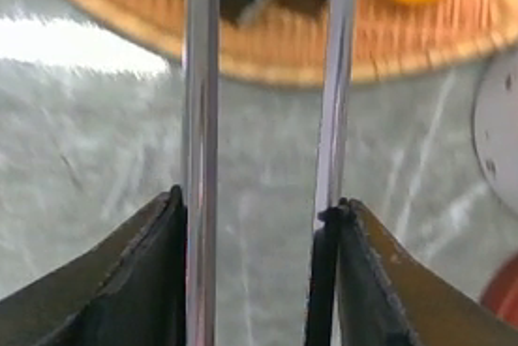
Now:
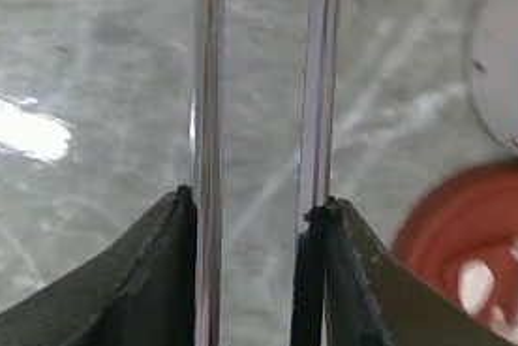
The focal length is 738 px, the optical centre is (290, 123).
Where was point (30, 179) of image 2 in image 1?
out of view
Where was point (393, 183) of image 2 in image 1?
hidden
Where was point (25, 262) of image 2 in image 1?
out of view
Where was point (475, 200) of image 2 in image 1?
out of view
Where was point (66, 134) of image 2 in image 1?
hidden
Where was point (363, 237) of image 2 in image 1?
on the gripper
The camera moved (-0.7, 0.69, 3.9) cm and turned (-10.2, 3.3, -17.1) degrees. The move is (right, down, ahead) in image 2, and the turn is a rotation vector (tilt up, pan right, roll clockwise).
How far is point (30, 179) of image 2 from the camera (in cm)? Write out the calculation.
Match in image 1: out of view, so can't triangulate
Depth by eye ≈ 32.1 cm
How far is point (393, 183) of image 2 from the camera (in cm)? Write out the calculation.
Match in image 1: hidden, so can't triangulate
Depth by eye ≈ 35.6 cm
